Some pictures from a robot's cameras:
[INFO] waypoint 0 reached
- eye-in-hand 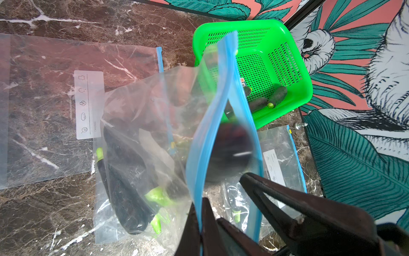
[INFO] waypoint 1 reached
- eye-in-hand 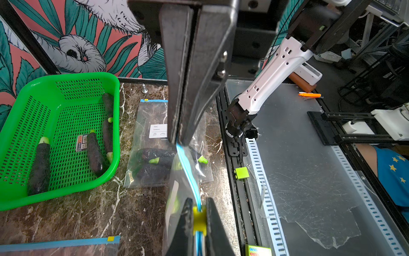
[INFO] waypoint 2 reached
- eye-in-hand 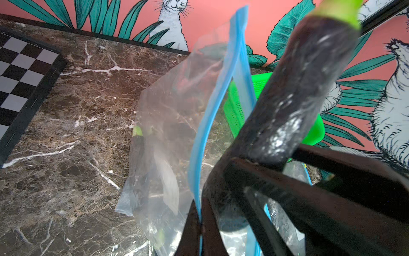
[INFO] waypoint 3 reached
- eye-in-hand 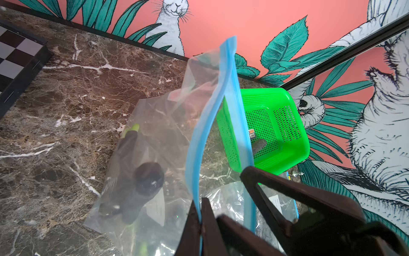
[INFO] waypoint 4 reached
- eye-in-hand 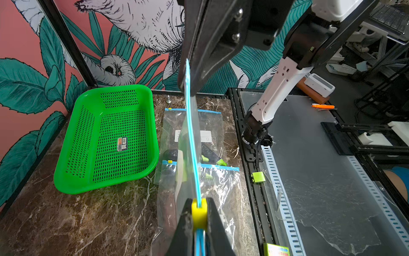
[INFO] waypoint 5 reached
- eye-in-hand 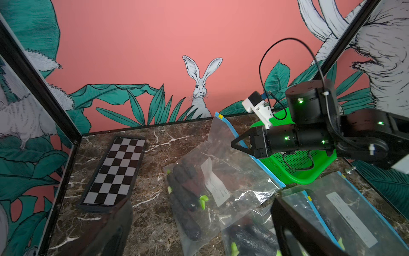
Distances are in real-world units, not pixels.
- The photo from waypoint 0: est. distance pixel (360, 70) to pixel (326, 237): 63.1 cm
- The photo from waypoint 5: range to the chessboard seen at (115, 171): 47.4 cm
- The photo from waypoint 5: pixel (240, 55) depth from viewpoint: 60.6 cm
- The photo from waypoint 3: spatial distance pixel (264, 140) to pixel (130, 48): 54.4 cm
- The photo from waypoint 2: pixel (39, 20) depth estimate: 38.0 cm
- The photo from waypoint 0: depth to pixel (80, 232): 25.8 cm
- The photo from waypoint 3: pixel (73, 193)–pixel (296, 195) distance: 37.2 cm
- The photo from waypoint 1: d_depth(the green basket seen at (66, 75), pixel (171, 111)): 39.0 cm
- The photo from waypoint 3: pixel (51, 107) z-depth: 29.9 cm
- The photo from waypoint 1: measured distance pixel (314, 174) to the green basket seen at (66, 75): 92.1 cm
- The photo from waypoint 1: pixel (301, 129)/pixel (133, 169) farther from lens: pixel (301, 129)
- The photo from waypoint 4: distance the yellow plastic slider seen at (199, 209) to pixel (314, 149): 72.8 cm
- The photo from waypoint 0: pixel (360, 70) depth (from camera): 46.8 cm
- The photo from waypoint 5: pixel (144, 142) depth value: 56.1 cm
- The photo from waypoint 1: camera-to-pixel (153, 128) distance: 48.7 cm
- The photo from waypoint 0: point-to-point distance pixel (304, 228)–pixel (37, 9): 54.7 cm
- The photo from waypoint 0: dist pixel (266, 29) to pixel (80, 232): 66.6 cm
